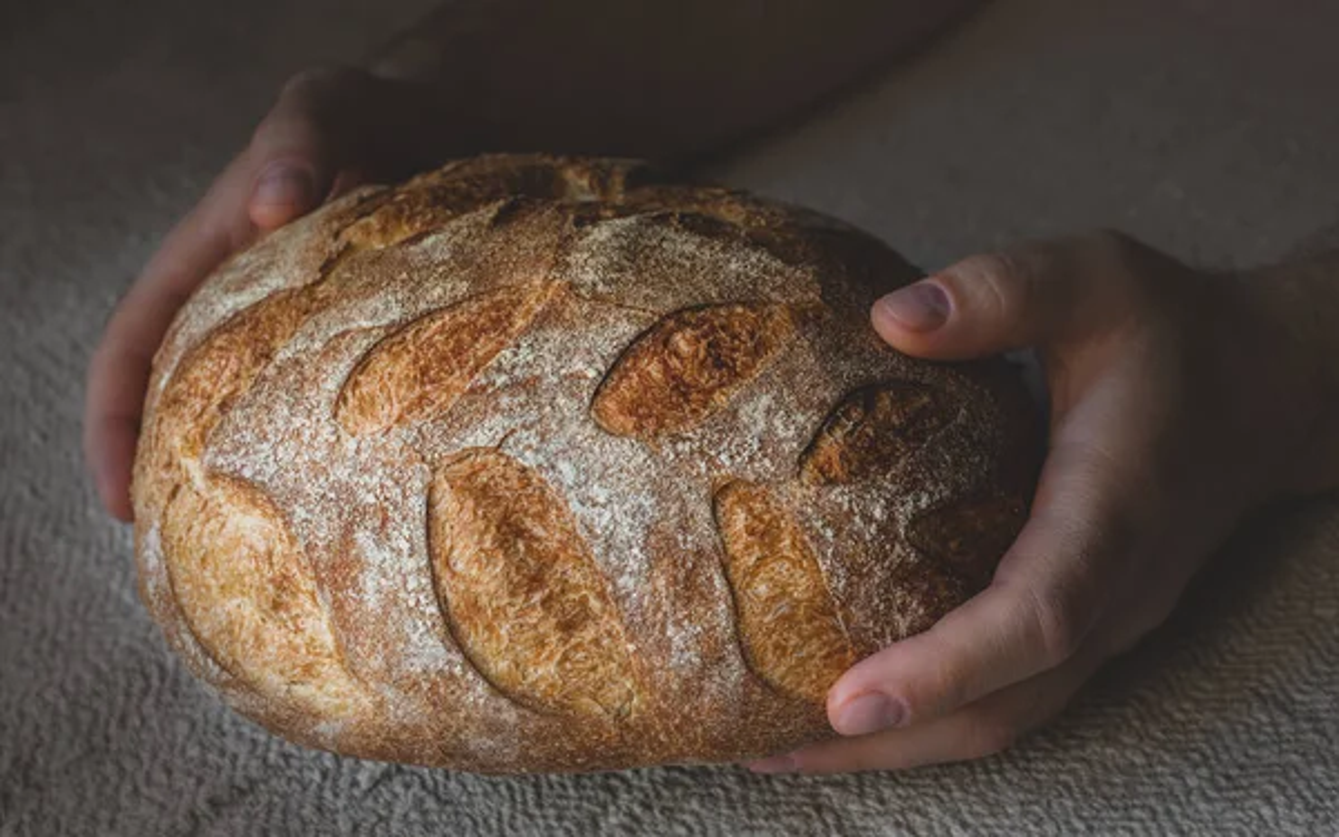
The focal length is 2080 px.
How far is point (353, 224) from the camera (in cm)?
62.0
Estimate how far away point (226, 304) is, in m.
0.614
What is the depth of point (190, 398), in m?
0.602
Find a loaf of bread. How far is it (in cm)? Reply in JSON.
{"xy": [556, 472], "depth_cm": 55.3}
